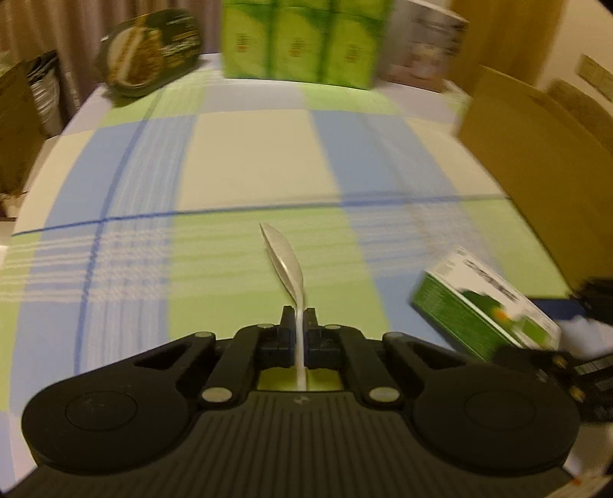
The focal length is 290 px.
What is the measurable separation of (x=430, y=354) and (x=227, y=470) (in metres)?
0.07

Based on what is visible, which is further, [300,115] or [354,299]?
[300,115]

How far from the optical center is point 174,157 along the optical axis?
10.52 inches

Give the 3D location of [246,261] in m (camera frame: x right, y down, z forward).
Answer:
(-0.040, 0.012, 0.208)

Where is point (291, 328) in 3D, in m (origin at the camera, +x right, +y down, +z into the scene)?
(-0.004, 0.036, 0.121)

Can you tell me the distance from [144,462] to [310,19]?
47.4 centimetres

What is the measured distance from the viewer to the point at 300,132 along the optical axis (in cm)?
31.8

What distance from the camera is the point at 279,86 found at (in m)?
0.40

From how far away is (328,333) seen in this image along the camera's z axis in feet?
0.36

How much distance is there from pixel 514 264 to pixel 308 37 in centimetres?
41.1

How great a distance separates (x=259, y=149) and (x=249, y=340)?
23.8 centimetres

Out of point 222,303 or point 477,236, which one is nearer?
point 222,303

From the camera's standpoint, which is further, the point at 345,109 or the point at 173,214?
the point at 345,109

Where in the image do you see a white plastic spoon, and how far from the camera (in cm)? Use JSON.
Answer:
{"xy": [286, 255], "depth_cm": 19.3}

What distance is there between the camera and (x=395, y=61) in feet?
1.46

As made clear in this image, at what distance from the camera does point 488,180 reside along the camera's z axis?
1.062ft

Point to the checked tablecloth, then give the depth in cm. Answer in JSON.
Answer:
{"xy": [249, 153], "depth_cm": 28.4}

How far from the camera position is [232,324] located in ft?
0.58

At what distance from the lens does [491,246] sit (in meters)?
0.25
